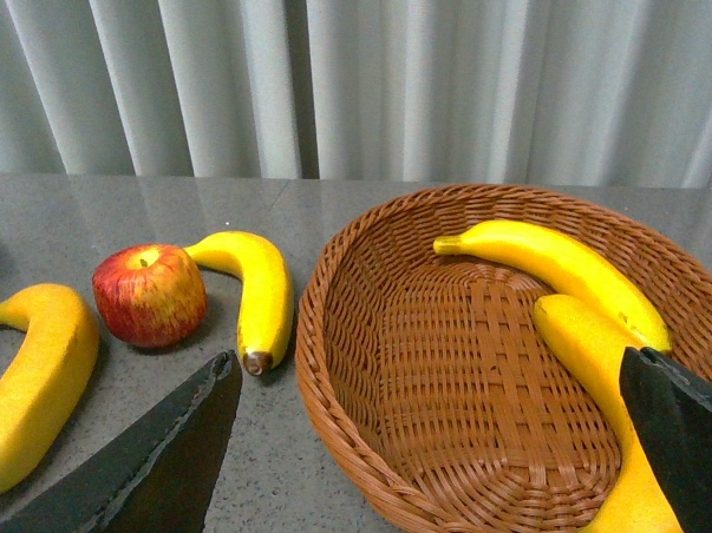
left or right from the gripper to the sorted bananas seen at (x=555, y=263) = right
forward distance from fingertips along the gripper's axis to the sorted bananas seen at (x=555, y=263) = 0.236 meters
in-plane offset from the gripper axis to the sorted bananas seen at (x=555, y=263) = 0.127 meters right, 0.117 meters down
